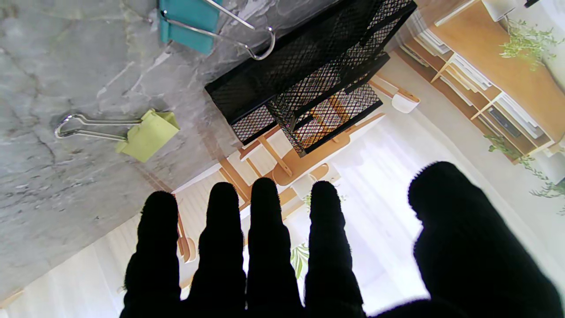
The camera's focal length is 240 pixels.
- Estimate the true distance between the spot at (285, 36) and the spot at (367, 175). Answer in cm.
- Close to 33.5 cm.
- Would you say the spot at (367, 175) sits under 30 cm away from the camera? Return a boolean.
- false
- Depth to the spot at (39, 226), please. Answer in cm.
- About 26.6 cm.
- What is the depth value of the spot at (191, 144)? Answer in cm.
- 31.8 cm or so.
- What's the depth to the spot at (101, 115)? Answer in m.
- Maybe 0.165 m.
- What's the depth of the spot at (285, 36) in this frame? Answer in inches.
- Somewhere near 8.4 in.
